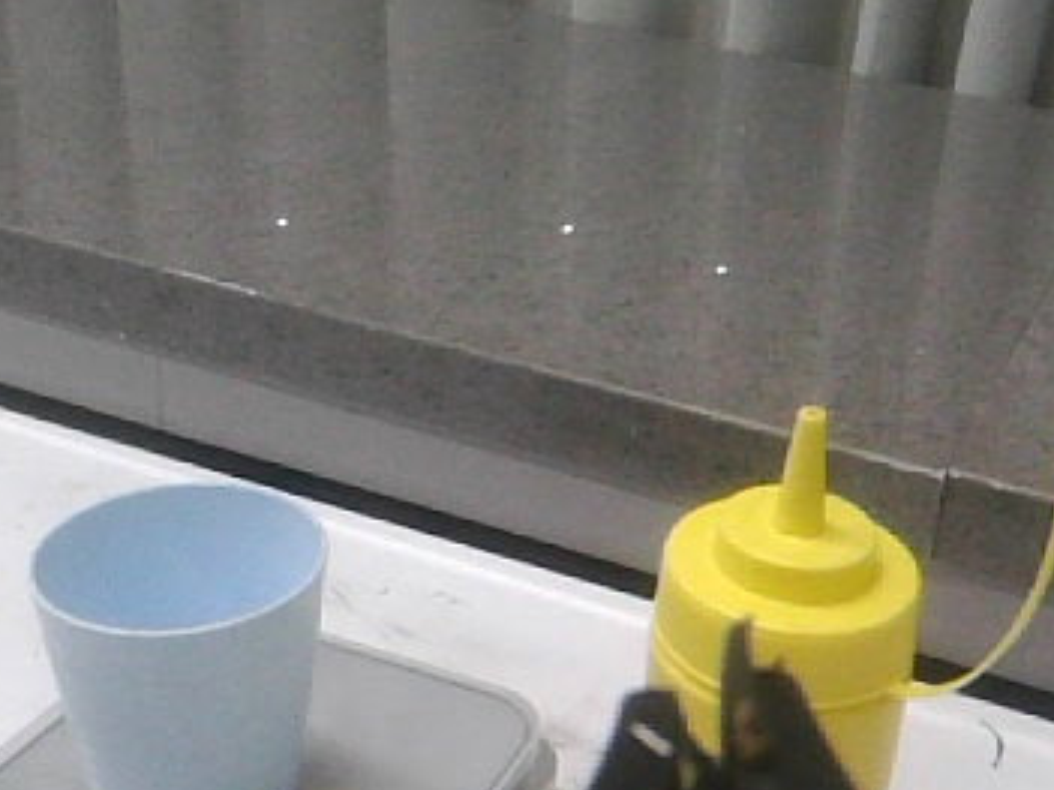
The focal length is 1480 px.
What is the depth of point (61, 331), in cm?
68.7
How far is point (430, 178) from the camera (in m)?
0.796
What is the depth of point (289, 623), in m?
0.388
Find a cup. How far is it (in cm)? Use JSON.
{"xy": [178, 593], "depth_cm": 42.1}
